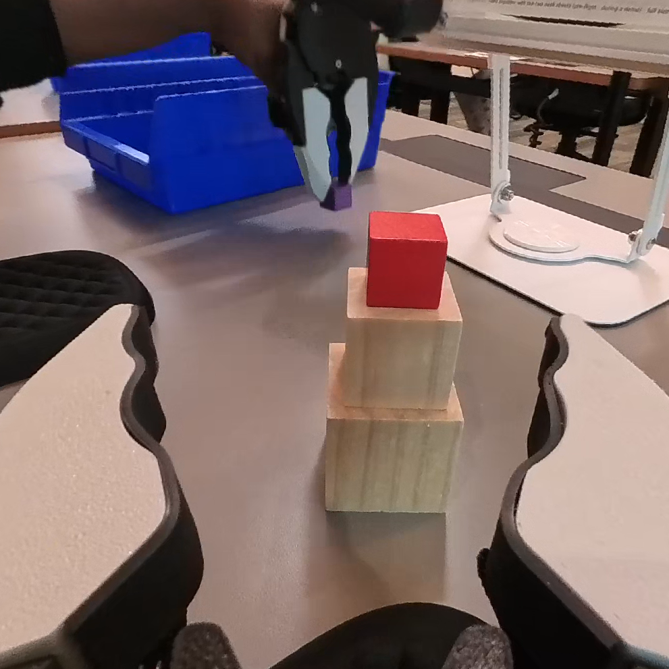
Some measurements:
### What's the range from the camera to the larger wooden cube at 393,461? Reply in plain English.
Roughly 20.7 cm from the viewpoint.

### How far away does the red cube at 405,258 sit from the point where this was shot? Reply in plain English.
That's 17.5 cm.

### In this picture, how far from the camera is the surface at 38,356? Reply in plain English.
Depth: 29.6 cm.

